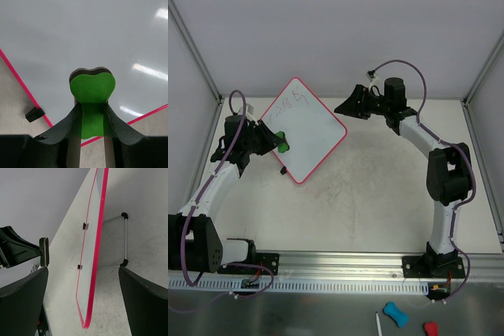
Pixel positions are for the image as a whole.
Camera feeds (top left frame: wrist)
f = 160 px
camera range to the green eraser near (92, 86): 0.131 m
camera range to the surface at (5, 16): 0.227 m
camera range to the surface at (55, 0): 0.220 m
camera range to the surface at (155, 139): 0.032 m
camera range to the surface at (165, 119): 0.516 m
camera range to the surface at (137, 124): 0.441 m
